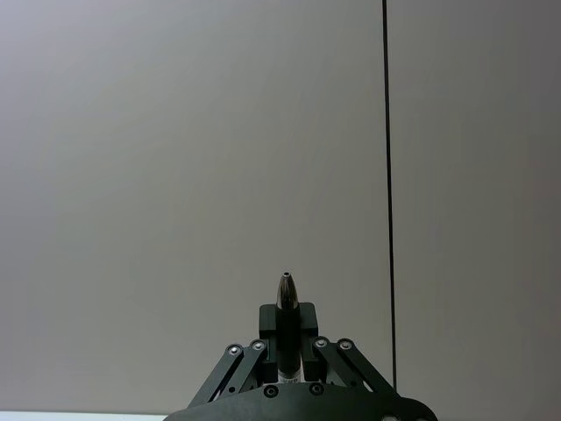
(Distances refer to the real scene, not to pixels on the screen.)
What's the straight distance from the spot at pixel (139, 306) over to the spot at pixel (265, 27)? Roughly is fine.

Around 404 millimetres.

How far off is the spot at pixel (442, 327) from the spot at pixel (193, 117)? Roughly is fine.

Around 403 millimetres.

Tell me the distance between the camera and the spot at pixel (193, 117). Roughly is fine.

Around 417 millimetres.

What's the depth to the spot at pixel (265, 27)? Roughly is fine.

Around 380 millimetres.

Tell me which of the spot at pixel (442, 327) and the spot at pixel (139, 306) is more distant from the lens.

The spot at pixel (139, 306).

